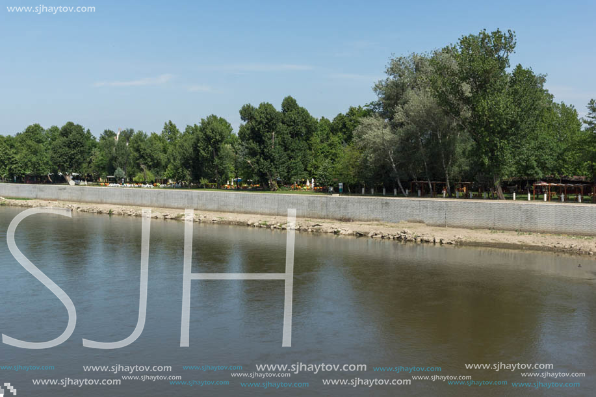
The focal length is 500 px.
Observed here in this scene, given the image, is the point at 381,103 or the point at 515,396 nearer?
the point at 515,396

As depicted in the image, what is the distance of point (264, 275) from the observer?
27.5 m

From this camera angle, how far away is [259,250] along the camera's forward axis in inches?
1394

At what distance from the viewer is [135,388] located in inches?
555

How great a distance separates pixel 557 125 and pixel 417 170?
96.4 feet

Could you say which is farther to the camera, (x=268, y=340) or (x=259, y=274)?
(x=259, y=274)

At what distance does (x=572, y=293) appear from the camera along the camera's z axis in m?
23.5

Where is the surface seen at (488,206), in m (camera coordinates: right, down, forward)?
(15.15, 0.67, 40.00)

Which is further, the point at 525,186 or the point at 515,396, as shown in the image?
the point at 525,186

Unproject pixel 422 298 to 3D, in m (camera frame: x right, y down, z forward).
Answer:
(5.61, 4.52, 22.70)

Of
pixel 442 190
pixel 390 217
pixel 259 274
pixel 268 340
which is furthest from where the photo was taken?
pixel 442 190

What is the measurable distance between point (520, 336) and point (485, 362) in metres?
2.89

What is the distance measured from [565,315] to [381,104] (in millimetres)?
52637

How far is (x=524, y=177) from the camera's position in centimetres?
6919

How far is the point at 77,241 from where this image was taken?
127 ft

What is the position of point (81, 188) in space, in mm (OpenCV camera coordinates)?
(-31695, -1523, 73625)

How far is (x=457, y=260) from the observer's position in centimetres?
3192

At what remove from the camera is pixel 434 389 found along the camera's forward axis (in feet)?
46.1

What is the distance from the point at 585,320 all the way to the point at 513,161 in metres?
32.5

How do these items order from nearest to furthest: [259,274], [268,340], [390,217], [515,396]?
[515,396], [268,340], [259,274], [390,217]

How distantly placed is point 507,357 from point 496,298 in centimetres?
707

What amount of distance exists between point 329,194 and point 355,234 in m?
28.6

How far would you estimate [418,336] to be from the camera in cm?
1784
